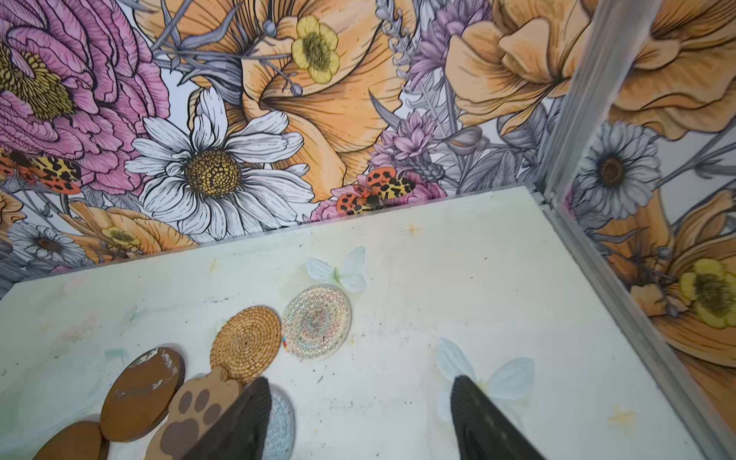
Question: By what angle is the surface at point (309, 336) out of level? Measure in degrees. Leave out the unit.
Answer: 1

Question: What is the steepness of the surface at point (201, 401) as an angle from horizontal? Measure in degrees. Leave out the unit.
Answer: 4

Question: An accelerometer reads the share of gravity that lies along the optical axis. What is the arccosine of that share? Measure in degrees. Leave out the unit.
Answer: 43

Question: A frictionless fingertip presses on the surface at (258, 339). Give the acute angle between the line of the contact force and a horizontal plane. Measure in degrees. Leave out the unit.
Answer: 88

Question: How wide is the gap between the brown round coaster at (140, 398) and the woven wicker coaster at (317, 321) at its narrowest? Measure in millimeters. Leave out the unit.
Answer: 144

